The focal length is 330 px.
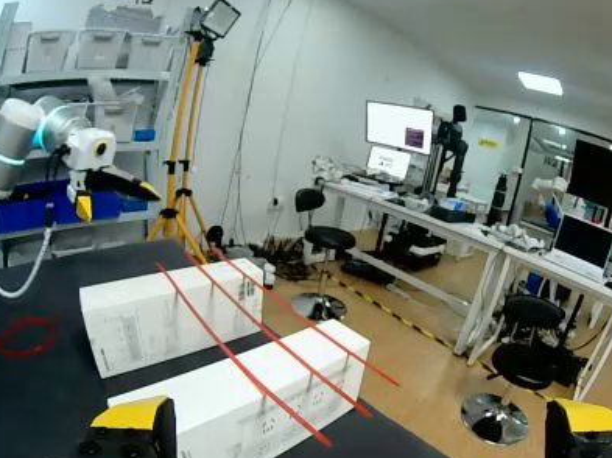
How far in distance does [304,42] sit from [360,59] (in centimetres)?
79.4

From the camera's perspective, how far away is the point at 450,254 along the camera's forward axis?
146.26 inches

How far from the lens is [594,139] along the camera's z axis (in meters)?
3.744

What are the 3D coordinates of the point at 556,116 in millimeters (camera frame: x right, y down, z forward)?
(4072, -2070, 4112)

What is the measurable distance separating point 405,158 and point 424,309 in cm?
119.4

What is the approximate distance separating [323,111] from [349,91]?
17.21 inches

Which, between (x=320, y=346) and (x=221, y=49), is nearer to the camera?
(x=320, y=346)

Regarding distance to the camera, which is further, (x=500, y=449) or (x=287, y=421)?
(x=500, y=449)

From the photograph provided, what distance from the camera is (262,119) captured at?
2.822 m

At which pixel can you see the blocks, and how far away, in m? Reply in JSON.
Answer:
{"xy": [235, 405], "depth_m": 0.240}

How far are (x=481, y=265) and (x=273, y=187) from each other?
2.588m

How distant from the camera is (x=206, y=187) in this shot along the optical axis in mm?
2671

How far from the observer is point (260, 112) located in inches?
109.81

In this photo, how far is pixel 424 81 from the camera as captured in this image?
413.0cm

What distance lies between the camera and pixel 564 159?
13.514 ft

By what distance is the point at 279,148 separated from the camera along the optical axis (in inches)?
119.59

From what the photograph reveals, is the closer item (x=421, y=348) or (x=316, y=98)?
(x=421, y=348)

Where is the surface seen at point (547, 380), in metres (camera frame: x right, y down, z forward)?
(0.991, 0.625, 0.987)
